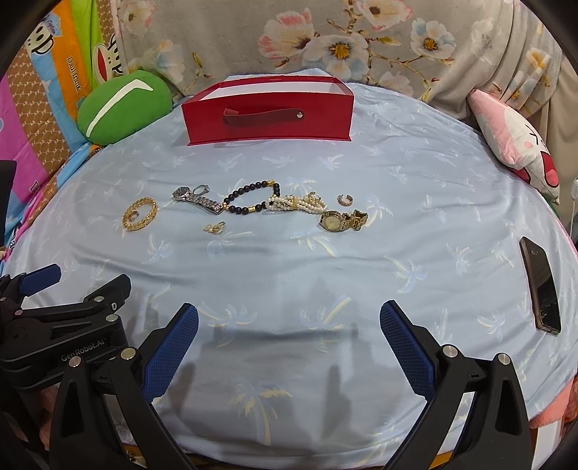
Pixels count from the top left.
Give the depth of the spot at <301, 360> relative to the camera. Use inches. -> Estimated at 5.8 inches.
Of the spot at <151, 375> and the spot at <456, 336>, which lies nearer to the camera? -> Pretty sure it's the spot at <151, 375>.
What depth does the camera see the spot at <160, 261> at? Use inches. -> Its depth is about 8.2 inches.
